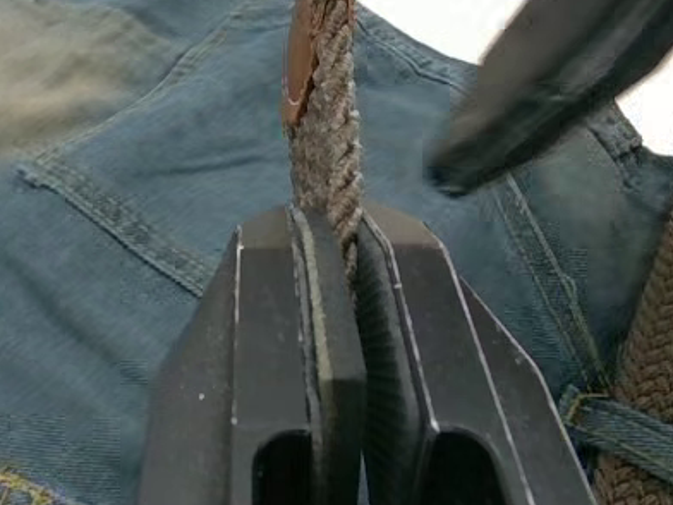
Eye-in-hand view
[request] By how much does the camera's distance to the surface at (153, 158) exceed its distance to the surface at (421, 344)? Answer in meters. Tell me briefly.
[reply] Looks like 0.220 m.
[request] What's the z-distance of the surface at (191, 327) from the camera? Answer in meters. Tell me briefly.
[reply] Maybe 0.067 m.
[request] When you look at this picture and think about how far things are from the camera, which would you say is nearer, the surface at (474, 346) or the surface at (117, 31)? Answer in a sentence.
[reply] That would be the surface at (474, 346).
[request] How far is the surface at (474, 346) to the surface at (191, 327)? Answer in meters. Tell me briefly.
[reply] About 0.028 m.
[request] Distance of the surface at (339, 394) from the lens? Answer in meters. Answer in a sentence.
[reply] The camera is 0.063 m from the surface at (339, 394).
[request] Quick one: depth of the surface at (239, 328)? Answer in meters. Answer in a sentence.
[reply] It's roughly 0.064 m from the lens.
